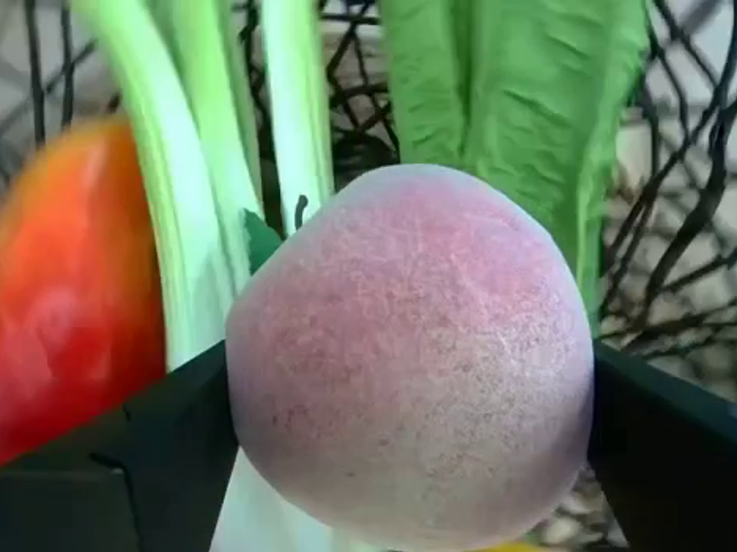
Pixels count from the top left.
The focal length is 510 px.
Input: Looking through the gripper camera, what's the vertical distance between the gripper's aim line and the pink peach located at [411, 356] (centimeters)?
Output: 1.8 centimetres up
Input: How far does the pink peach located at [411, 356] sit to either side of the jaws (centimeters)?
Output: 0.5 centimetres to the left
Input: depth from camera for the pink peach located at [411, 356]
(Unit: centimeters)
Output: 7.8 centimetres
